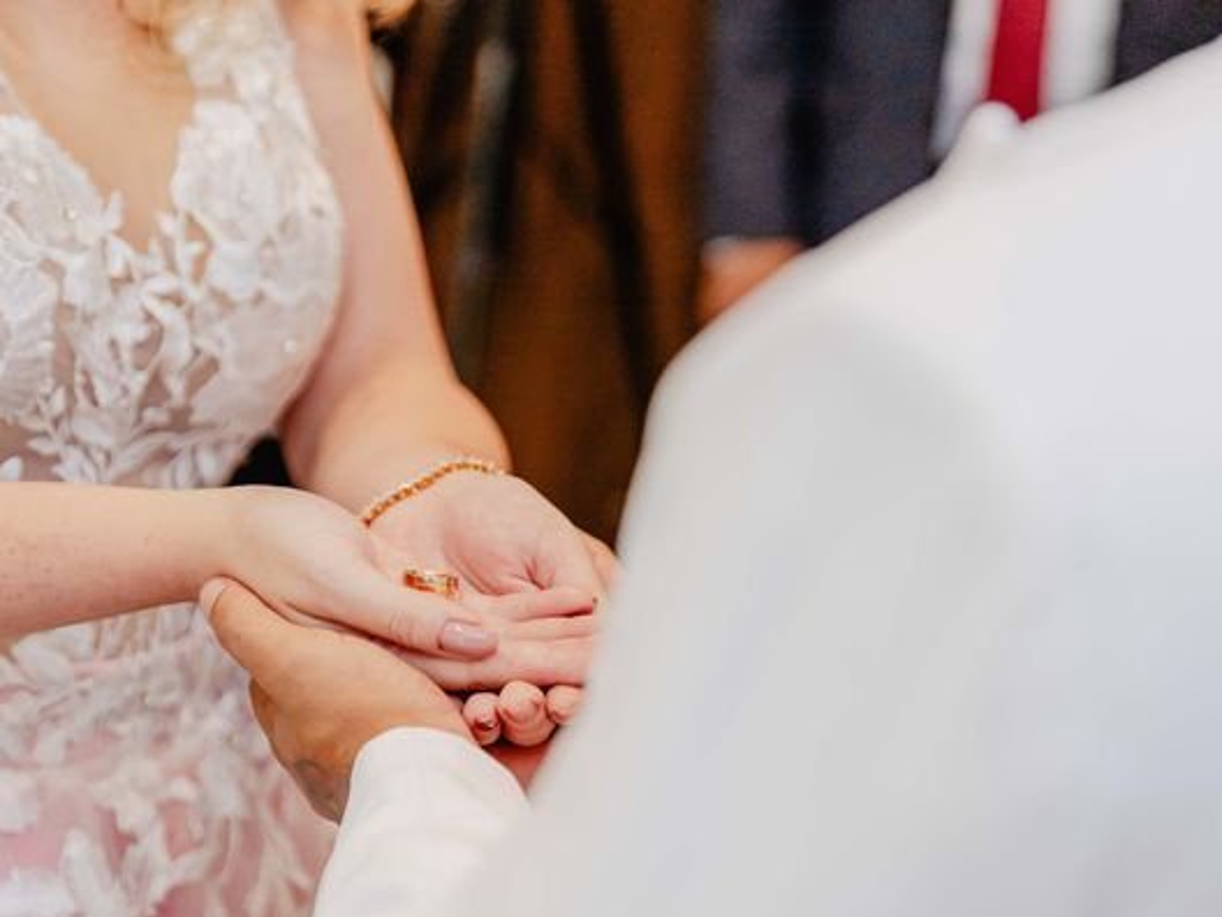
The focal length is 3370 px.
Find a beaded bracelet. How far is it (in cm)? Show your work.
Position in the image: (427, 485)
Endpoints: (359, 515), (489, 459)
Apparent size = √((489 - 359)² + (515 - 459)²) = 142 px
Physical size ≈ 5.7 cm
Distance = focal length × physical size / apparent size = 3370 × 5.7 / 142 = 135.3 cm
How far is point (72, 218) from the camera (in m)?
1.290
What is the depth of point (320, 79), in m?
1.419
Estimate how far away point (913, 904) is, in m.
0.813
